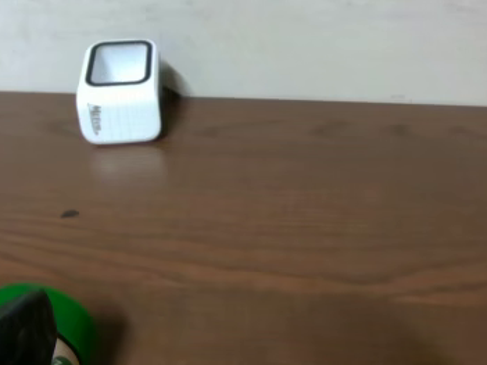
If the robot grabbed at the view's centre and missed the green-lidded jar at (77, 332), which way should the next attempt move, right or left?
A. right B. left
=> B
In normalised coordinates running from -1 at the right edge to +1 at the left edge, is the green-lidded jar at (77, 332)'s horizontal coordinate negative or positive?
A. positive B. negative
=> A
